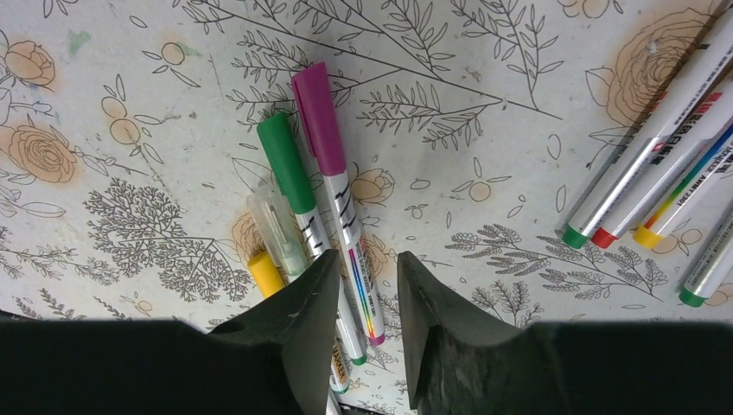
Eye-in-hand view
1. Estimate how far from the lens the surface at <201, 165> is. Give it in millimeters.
~160 mm
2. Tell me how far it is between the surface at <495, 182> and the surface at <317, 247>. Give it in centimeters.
~8.3 cm
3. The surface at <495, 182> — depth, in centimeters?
~15.7 cm
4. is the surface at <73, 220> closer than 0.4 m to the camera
yep
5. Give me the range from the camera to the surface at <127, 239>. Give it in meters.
~0.182 m
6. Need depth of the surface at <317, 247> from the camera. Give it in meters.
~0.170 m
